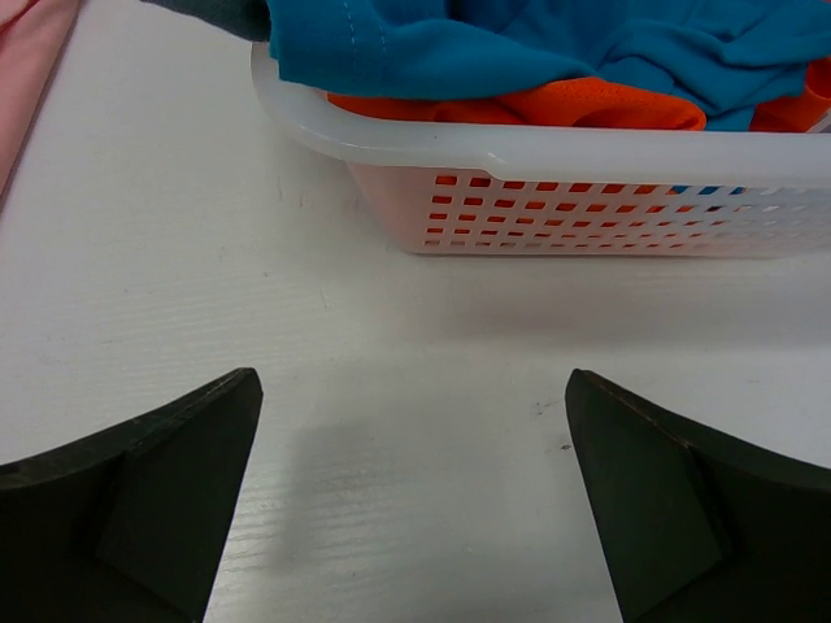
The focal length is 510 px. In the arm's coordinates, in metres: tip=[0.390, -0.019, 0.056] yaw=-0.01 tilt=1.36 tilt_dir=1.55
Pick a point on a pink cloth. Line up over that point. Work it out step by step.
Pink cloth: pixel (35, 26)
Where the gripper would land: (405, 432)
Error right in the image ≈ -0.209 m
Error up in the image ≈ 0.218 m
Image right, in the arm's axes = (cos(yaw), sin(yaw)) = (cos(-0.01), sin(-0.01)) = (1.000, -0.010)
Image up, in the arm's axes = (-sin(yaw), cos(yaw)) = (0.010, 1.000)
Move = error right * image right + error up * image up = -0.209 * (1.000, -0.010) + 0.218 * (0.010, 1.000) = (-0.207, 0.220) m
New position = tip + move = (0.390, -0.019) + (-0.207, 0.220) = (0.183, 0.201) m
Distance to move = sqrt((-0.207)^2 + 0.220^2) = 0.302 m
Lined up before the move (within 0.02 m)? 0.302 >= 0.02, so no
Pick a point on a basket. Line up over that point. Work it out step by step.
Basket: pixel (455, 188)
Where the gripper would land: (405, 432)
Error right in the image ≈ 0.012 m
Error up in the image ≈ 0.058 m
Image right, in the arm's axes = (cos(yaw), sin(yaw)) = (cos(-0.01), sin(-0.01)) = (1.000, -0.010)
Image up, in the arm's axes = (-sin(yaw), cos(yaw)) = (0.010, 1.000)
Move = error right * image right + error up * image up = 0.012 * (1.000, -0.010) + 0.058 * (0.010, 1.000) = (0.013, 0.058) m
New position = tip + move = (0.390, -0.019) + (0.013, 0.058) = (0.403, 0.039) m
Distance to move = sqrt(0.013^2 + 0.058^2) = 0.059 m
Lined up before the move (within 0.02 m)? 0.059 >= 0.02, so no
